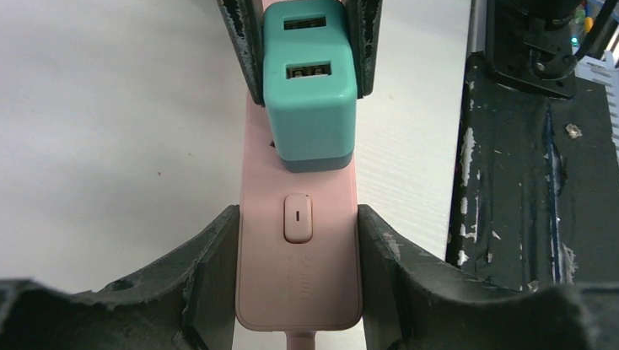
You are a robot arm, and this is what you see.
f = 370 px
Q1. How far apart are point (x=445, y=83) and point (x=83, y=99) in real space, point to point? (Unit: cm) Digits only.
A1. 24.9

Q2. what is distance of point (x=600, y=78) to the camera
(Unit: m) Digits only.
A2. 0.301

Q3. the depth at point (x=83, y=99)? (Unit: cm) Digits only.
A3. 22.1

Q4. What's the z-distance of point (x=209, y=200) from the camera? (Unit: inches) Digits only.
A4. 8.1

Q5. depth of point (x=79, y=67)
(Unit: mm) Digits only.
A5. 230

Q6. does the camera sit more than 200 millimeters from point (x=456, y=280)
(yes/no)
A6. No

